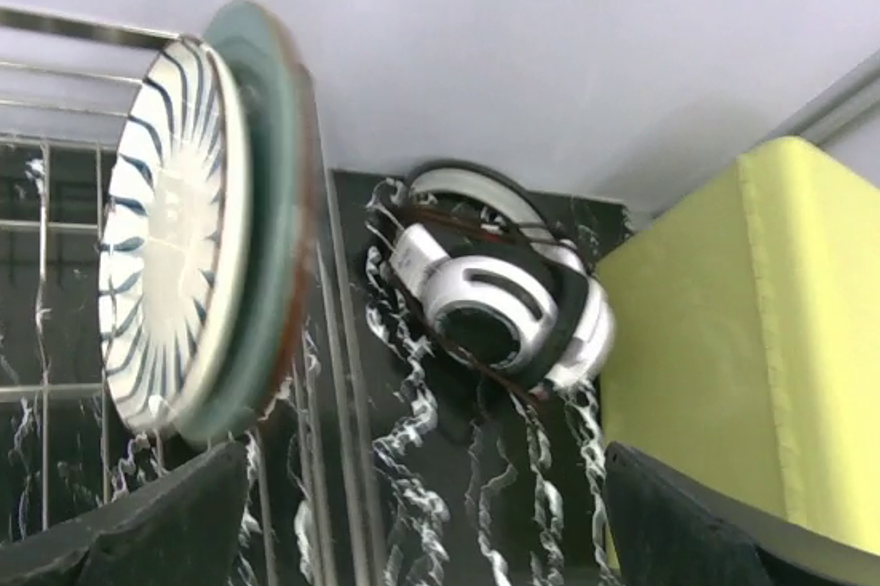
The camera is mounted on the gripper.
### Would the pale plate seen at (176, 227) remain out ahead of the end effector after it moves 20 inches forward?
no

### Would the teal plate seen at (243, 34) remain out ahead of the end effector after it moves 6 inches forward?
yes

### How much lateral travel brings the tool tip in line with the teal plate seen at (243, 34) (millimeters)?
left 82 millimeters

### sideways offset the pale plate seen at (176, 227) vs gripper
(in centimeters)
left 13.2 centimeters

